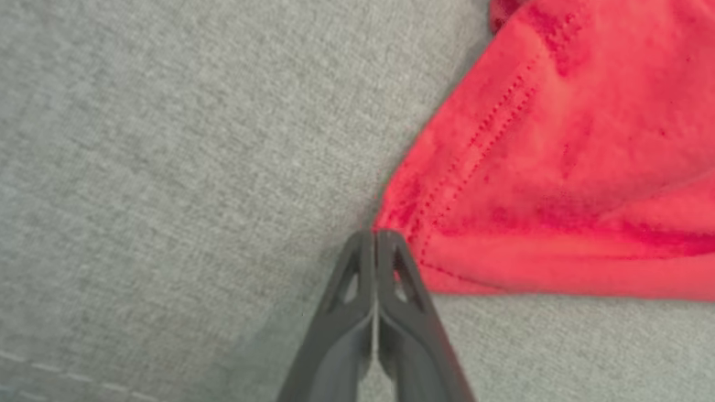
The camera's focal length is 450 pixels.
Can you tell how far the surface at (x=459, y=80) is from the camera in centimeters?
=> 13.3
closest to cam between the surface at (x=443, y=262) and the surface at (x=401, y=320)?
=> surface at (x=401, y=320)
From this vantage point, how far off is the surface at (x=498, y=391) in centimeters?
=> 12.8
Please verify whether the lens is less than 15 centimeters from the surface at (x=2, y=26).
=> Yes.
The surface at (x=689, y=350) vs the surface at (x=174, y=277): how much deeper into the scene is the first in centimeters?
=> 8.1
